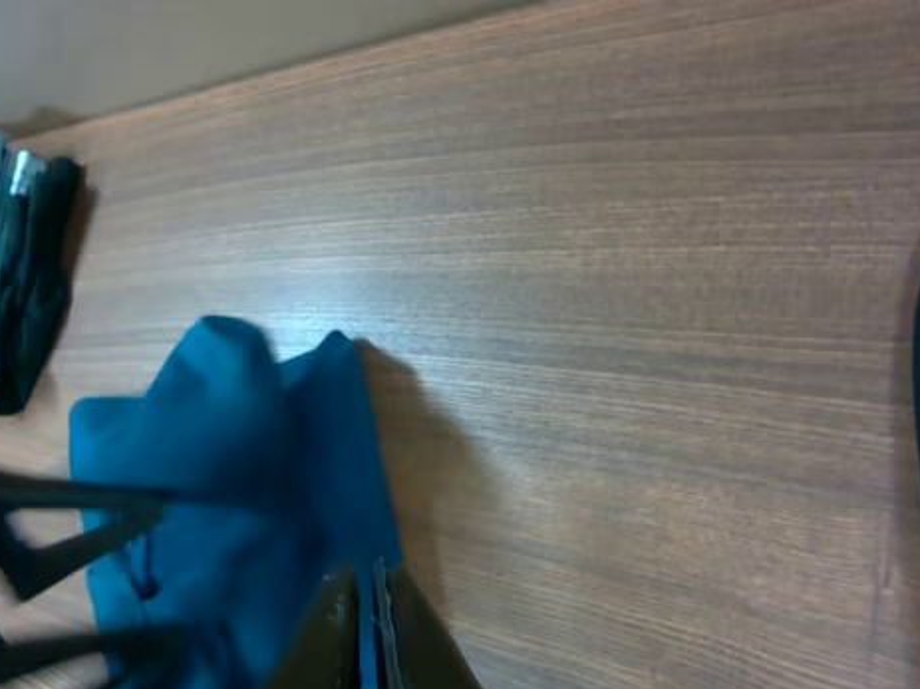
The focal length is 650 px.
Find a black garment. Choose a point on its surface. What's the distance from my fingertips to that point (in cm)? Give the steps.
Where the fingertips would meet: pixel (377, 592), depth ≈ 9.5 cm
Black garment: pixel (34, 280), depth ≈ 59.9 cm
Forward = object depth − fingertip depth = 59.9 − 9.5 = 50.4 cm
Right of the fingertips ≈ -32.2 cm
Down from the fingertips ≈ -10.5 cm
Total distance = √(forward² + right² + down²) = √(50.4² + (-32.2)² + (-10.5)²) = 60.7 cm
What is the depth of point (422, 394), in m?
0.39
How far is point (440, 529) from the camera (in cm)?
35.9
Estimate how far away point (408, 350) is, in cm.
39.7
